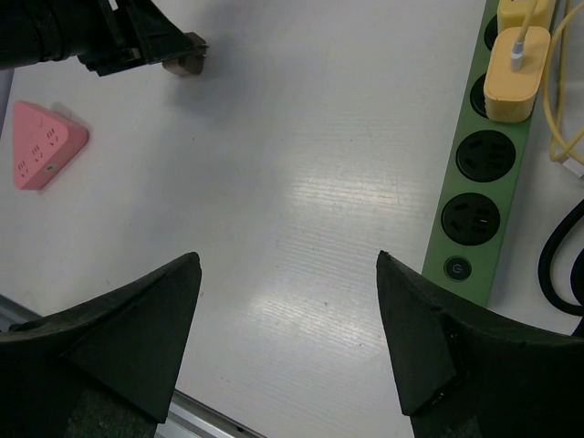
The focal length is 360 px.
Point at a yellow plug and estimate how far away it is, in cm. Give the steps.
Position in the image: (509, 90)
Edges: (489, 67), (540, 79)
Apparent size = sqrt((540 - 489)^2 + (79 - 67)^2) = 52 px
Real size ≈ 2.8 cm
Depth = focal length * real size / apparent size = 360 * 2.8 / 52 = 19.4 cm
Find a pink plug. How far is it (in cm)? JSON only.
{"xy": [47, 139], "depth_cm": 51.3}
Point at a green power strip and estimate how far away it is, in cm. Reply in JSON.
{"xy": [461, 265], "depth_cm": 24.4}
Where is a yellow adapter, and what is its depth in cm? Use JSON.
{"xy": [509, 15], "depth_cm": 20.6}
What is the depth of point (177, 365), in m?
0.123
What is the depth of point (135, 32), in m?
0.337
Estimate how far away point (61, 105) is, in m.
0.571
